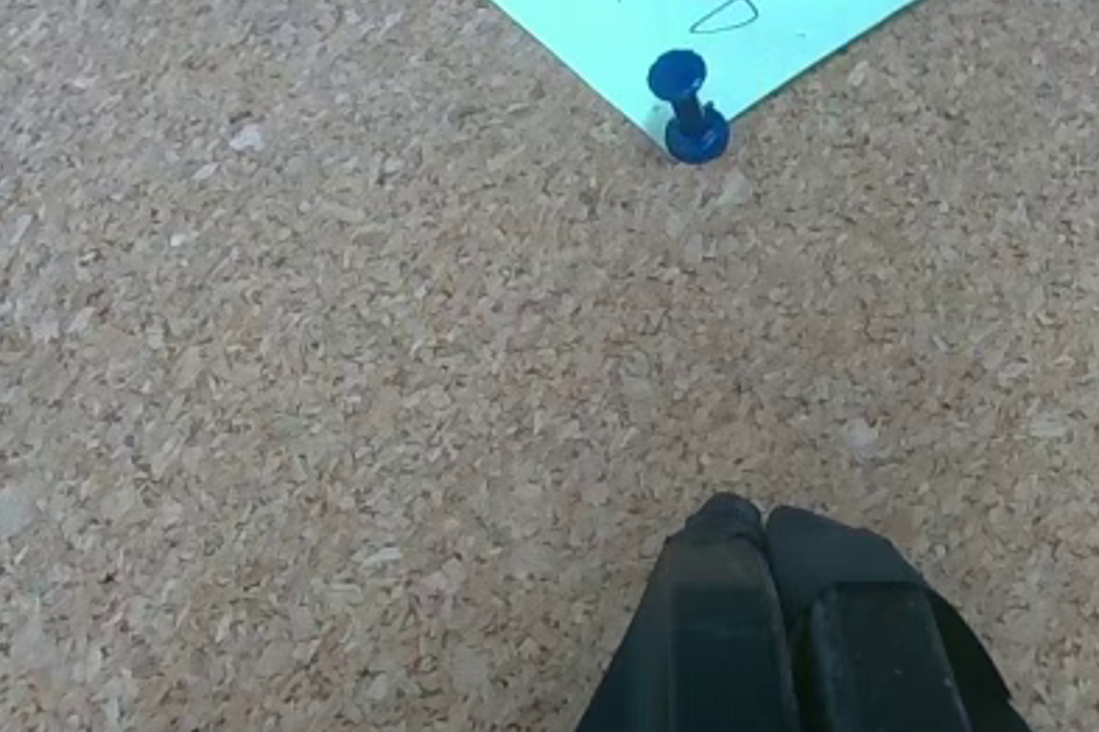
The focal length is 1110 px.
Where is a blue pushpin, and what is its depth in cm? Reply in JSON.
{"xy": [697, 138], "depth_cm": 13.0}
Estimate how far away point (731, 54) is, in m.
0.141
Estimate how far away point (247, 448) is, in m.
0.114
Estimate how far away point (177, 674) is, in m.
0.102
